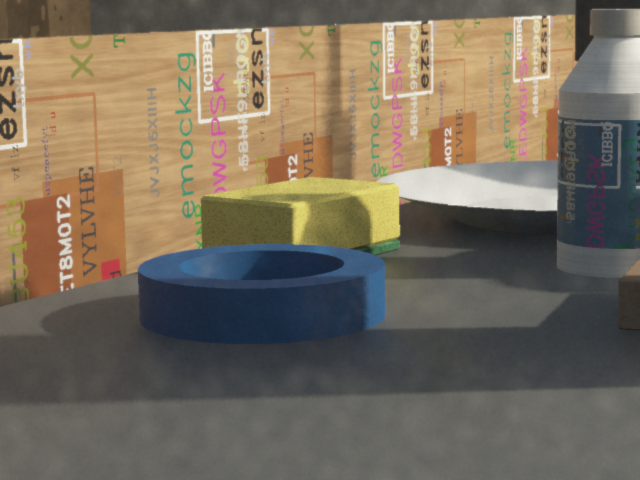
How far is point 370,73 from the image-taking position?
1.671 m

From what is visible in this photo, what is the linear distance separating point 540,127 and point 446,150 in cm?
29.1

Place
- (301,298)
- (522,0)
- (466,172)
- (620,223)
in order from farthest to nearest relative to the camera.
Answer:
(522,0), (466,172), (620,223), (301,298)

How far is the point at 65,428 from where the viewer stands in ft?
1.638

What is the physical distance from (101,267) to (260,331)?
70.3 centimetres

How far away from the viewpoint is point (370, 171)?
5.536 ft

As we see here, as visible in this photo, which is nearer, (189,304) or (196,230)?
(189,304)

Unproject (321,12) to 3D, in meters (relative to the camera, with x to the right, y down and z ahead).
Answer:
(0.004, -0.665, 4.266)

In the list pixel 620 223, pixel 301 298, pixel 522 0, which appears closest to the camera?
pixel 301 298

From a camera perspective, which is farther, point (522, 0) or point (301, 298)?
point (522, 0)

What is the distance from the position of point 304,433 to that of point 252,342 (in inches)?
5.19

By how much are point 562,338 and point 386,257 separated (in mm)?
213

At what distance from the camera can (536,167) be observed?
1074 millimetres

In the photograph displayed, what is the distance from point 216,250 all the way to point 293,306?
0.102 metres

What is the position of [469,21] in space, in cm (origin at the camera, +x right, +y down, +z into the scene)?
(19.2, -28.0, 187.2)

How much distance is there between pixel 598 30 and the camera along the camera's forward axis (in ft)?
2.467

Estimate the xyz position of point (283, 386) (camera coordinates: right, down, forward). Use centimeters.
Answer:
(-1.4, 5.5, 54.9)

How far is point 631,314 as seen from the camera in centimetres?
63.1

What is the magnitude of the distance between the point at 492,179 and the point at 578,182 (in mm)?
299

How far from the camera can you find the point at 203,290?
2.029 feet

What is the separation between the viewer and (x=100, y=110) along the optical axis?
128.2cm

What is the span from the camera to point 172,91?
1.366 meters
